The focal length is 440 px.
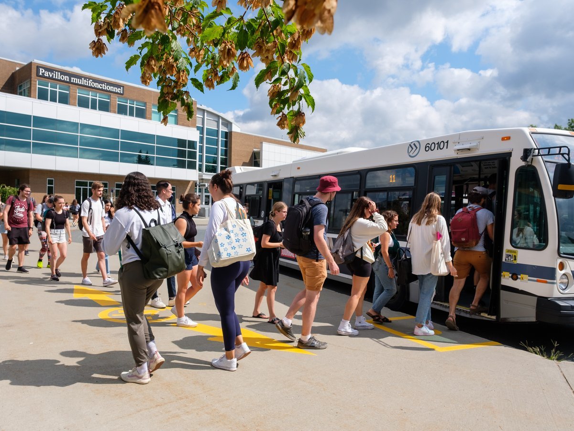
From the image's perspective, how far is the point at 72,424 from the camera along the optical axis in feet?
10.1

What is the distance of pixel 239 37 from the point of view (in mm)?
3778

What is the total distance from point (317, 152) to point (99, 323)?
63.5m

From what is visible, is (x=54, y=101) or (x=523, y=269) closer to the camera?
(x=523, y=269)

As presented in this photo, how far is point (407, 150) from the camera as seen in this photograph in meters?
7.94

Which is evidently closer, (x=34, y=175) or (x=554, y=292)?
(x=554, y=292)

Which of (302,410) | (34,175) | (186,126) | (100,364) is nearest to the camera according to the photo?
(302,410)

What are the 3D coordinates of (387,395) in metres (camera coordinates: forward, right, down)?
(3.79, 0.87, 1.56)

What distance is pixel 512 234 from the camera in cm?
584

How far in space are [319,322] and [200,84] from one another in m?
3.68

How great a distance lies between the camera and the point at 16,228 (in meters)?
9.15

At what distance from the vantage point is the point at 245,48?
384 cm

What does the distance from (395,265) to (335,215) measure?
3.20 meters

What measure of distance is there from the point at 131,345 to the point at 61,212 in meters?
6.12

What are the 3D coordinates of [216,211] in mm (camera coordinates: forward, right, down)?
(4149, -664, -38)

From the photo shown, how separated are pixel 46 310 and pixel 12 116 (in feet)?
117

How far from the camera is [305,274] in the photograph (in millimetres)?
4992

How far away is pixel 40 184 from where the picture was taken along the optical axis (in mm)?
38210

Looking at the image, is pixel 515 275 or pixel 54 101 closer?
pixel 515 275

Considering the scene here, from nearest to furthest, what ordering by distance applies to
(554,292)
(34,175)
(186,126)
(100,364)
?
(100,364), (554,292), (34,175), (186,126)

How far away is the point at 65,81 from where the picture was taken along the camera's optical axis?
39.9m

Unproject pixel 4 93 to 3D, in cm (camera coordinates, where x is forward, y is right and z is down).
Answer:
(3762, -2426, -1050)

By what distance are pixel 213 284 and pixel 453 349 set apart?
10.2ft
